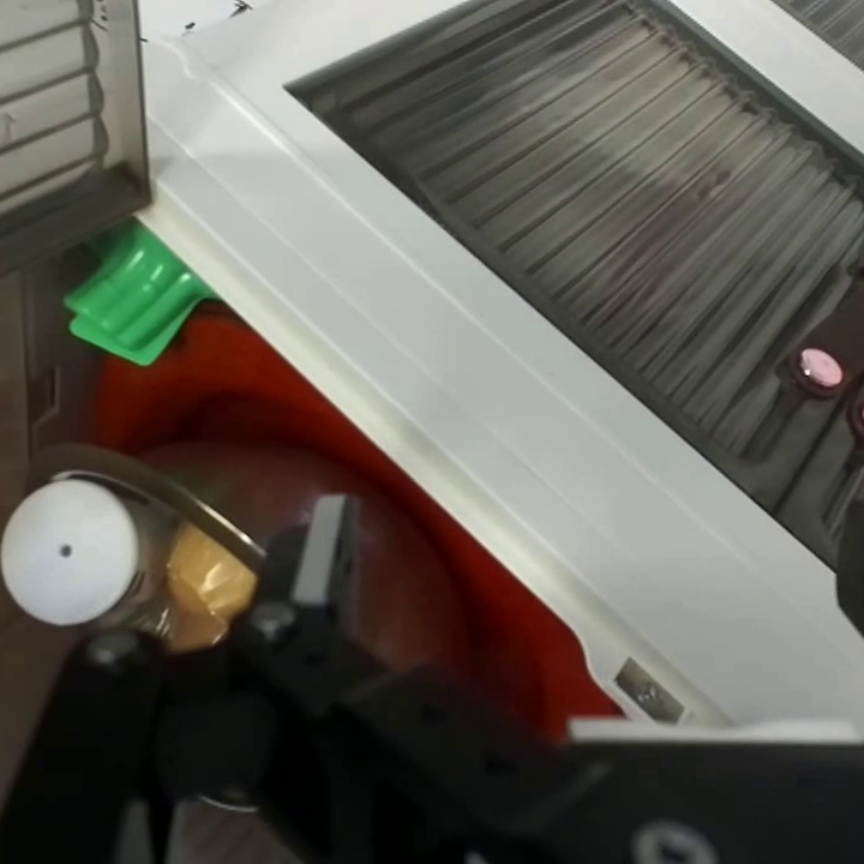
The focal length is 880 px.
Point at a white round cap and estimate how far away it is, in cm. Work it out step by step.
Position in the image: (72, 538)
Endpoints: (18, 603), (120, 500)
Size in pixels = √((120 - 18)² + (603 - 500)²) = 145 px
Actual size ≈ 4.5 cm
Distance = focal length · actual size / size in pixels = 880 · 4.5 / 145 = 27.3 cm
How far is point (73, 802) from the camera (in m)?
0.084
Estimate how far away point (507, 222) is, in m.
0.281
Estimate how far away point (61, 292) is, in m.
0.302
